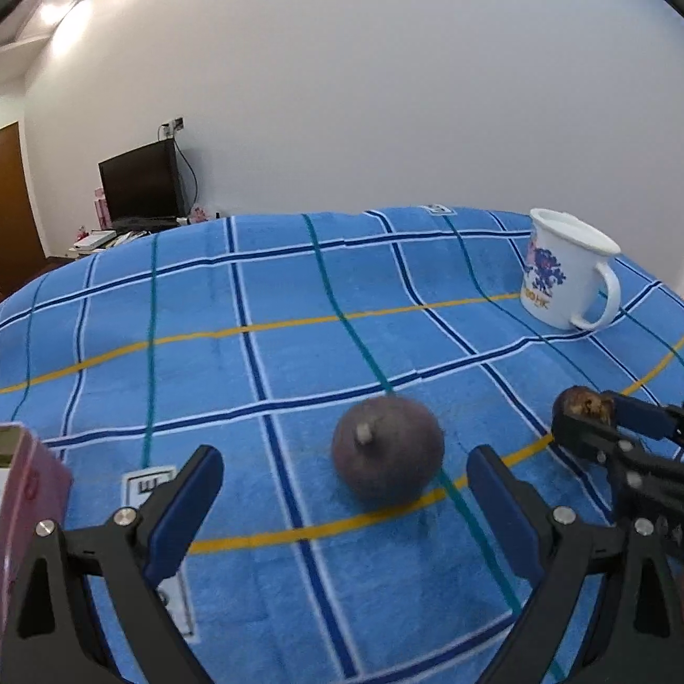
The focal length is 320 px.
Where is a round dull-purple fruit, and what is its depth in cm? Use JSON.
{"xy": [387, 454], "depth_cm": 12.3}
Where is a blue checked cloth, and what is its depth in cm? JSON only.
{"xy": [300, 295], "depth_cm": 26.9}
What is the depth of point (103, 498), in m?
0.134
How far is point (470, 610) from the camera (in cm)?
10.1
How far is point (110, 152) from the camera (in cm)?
140.5
